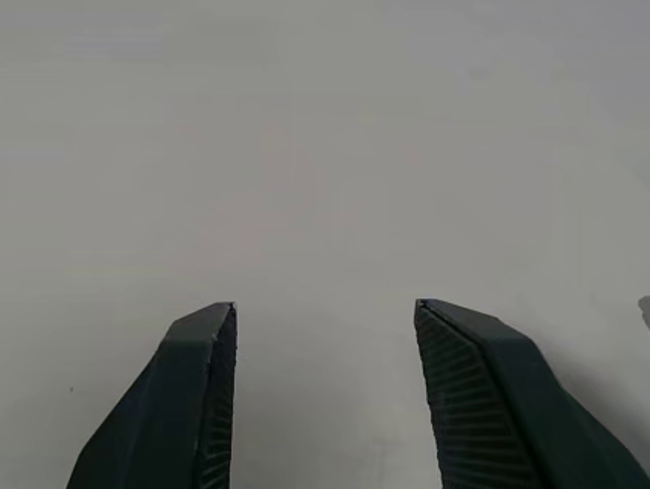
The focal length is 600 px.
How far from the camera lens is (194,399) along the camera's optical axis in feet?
0.223

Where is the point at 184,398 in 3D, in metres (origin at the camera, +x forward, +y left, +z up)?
(0.068, 0.016, -0.018)

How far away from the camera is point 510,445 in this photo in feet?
0.221

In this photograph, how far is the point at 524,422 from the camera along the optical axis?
6.7cm

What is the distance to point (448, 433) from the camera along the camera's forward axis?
88 mm

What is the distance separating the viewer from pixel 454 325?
0.087 meters

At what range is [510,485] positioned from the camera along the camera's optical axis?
0.067 meters

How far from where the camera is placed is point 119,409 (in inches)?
2.73

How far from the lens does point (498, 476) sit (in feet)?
0.230

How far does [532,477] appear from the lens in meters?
0.063

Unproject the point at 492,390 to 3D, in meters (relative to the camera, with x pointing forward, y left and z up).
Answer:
(0.072, -0.019, -0.017)

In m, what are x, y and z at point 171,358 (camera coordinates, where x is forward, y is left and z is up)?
(0.074, 0.020, -0.015)
